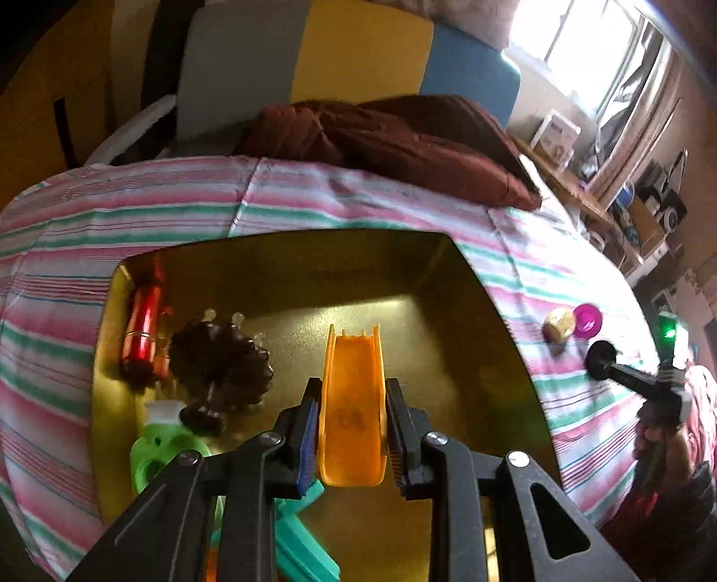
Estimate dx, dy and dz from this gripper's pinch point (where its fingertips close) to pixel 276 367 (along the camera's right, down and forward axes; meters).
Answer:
(-0.054, 0.004, 0.058)

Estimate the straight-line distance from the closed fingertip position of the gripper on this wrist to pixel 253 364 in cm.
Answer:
5.2

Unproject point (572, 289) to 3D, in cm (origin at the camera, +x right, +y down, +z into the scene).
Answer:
(37.4, -4.0, 35.8)

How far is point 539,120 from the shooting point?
0.883m

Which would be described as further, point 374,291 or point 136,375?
point 374,291

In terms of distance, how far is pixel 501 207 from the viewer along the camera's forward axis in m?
0.393

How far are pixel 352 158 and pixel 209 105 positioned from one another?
644 mm

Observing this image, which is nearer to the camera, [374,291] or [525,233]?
[374,291]

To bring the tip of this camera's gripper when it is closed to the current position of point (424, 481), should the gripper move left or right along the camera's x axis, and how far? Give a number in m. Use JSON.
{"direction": "right", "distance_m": 0.020}

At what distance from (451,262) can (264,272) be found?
0.156m

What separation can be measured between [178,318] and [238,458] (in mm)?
166

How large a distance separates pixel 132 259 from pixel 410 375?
22.8cm

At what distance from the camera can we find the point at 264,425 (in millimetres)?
166

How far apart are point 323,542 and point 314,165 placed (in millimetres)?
402

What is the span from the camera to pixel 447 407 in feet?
0.655

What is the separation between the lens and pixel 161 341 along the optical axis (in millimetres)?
171

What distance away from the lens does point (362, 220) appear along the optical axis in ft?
0.966

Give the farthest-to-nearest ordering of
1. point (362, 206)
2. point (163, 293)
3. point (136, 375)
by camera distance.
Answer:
point (362, 206)
point (163, 293)
point (136, 375)

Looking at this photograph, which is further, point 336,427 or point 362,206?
point 362,206

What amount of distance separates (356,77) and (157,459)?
2.971 ft

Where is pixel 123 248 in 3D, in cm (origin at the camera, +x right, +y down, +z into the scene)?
(-23.7, -6.7, 20.6)

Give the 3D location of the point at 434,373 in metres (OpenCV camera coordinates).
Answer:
(0.066, 0.049, 0.213)

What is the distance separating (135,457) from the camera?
0.093 meters

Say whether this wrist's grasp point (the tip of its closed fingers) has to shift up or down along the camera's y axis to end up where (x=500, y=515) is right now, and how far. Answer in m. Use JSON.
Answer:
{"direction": "down", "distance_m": 0.021}

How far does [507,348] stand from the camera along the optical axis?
0.592 feet

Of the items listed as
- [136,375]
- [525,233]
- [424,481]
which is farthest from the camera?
[525,233]

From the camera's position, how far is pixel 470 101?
0.422 metres
